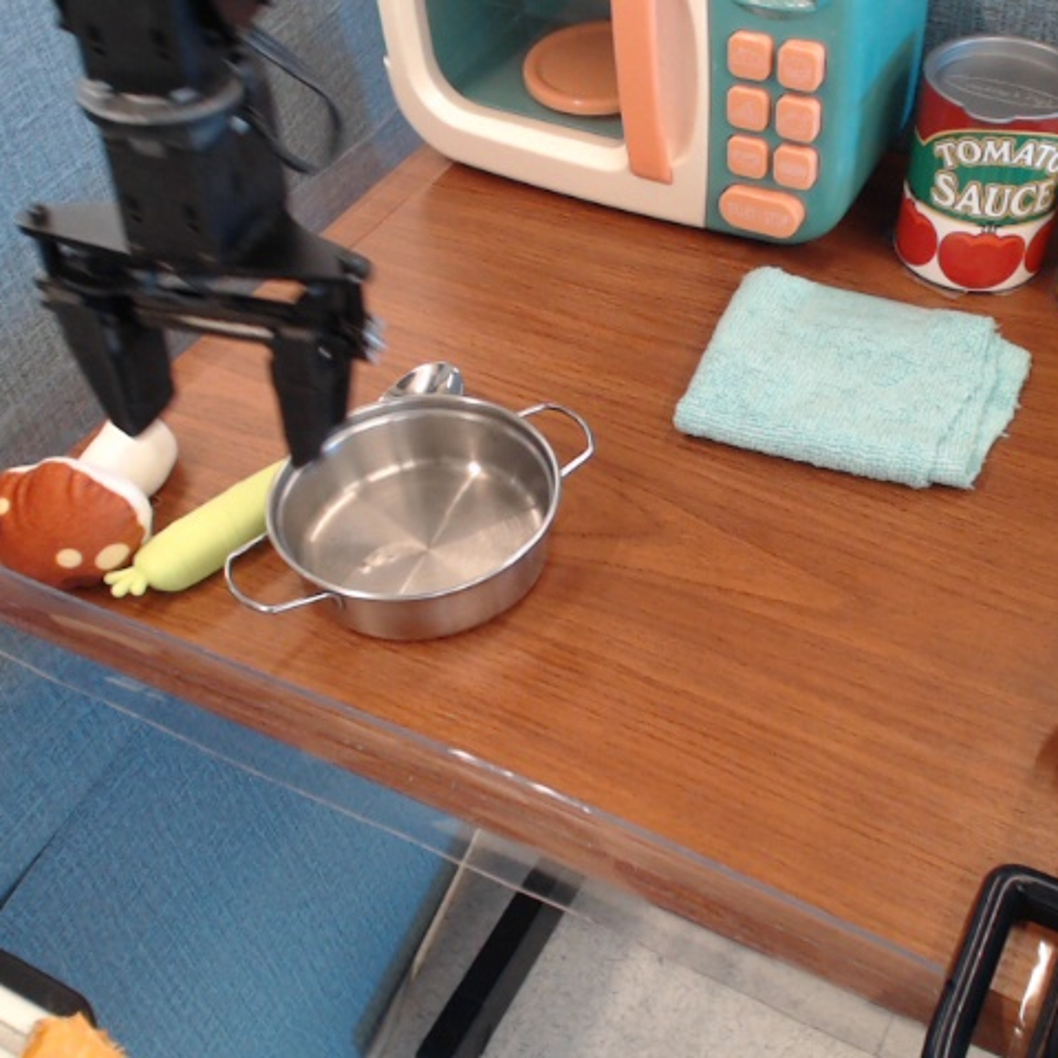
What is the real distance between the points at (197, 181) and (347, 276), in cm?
4.4
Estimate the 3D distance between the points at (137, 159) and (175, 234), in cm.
2.2
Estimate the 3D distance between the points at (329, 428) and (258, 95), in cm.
9.9
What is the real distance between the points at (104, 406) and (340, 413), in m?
0.069
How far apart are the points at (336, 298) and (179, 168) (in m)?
0.054
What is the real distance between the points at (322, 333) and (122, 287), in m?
0.065
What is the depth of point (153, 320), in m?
0.389
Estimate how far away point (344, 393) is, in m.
0.412
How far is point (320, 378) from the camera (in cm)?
38.0
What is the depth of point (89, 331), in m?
0.384
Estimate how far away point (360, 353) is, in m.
0.383
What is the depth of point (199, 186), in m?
0.349
